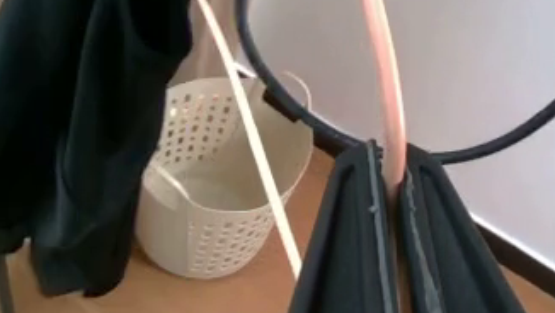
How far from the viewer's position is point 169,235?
4.068ft

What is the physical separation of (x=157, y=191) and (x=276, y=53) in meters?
0.65

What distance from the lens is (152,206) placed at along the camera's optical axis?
121.7cm

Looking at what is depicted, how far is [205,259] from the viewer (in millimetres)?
1255

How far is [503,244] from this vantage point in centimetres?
152.9

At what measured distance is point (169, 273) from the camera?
1308 millimetres

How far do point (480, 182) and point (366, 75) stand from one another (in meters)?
0.44

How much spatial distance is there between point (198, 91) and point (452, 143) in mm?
686

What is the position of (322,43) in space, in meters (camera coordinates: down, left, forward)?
(-0.318, -0.130, 1.584)

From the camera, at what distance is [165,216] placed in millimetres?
1214

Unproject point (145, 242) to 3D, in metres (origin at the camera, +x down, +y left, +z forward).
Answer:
(0.196, 0.295, 1.289)

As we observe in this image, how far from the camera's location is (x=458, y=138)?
146.4cm

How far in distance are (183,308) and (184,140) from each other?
384 mm

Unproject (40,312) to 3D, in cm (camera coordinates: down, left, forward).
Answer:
(32.2, 48.4, 118.4)

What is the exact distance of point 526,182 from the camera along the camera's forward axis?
1413mm

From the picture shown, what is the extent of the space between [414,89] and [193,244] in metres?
0.71

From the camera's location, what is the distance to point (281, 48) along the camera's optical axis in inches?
65.39
